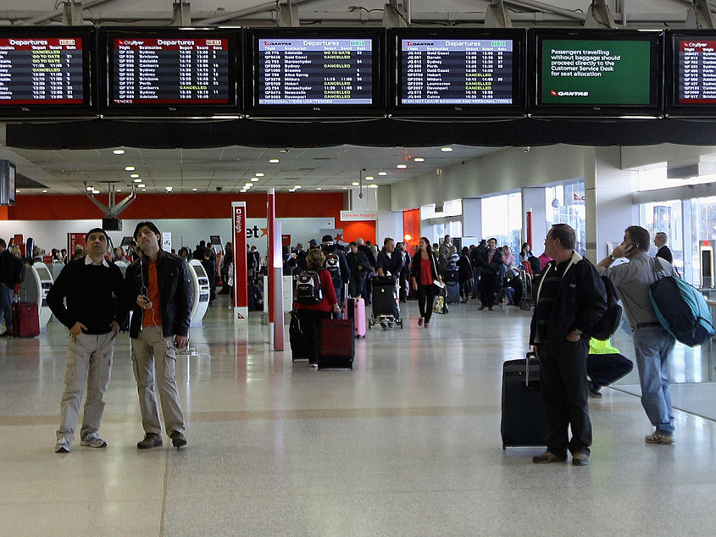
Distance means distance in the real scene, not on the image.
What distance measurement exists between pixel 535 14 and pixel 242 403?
496 cm

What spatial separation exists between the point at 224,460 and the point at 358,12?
526 cm

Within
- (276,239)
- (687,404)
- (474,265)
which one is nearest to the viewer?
(687,404)

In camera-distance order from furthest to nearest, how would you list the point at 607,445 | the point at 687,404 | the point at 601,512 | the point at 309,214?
the point at 309,214
the point at 687,404
the point at 607,445
the point at 601,512

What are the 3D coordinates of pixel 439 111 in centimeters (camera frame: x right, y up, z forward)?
(65, 126, 721)

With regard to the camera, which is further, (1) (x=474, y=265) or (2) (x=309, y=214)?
(2) (x=309, y=214)

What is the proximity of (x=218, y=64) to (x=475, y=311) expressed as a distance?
15221mm

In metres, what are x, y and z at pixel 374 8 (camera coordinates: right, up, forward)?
(0.17, 2.78, 9.56)

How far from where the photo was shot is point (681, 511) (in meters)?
4.83

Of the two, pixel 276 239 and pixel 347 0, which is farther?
pixel 276 239

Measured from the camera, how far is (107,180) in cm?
3322

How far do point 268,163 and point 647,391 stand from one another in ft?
70.0

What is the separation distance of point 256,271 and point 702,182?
38.5ft

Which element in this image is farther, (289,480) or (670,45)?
(670,45)

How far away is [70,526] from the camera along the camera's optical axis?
4683mm

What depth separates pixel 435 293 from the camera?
16.9m

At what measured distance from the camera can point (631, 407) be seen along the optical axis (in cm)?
820

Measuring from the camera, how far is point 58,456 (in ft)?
20.8

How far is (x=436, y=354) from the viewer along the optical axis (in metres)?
12.4

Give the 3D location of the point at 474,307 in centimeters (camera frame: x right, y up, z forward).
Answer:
(302, -100, 2317)

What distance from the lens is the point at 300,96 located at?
23.4 feet

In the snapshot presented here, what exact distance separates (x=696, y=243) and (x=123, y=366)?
13.0 meters

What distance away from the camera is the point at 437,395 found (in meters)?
8.91
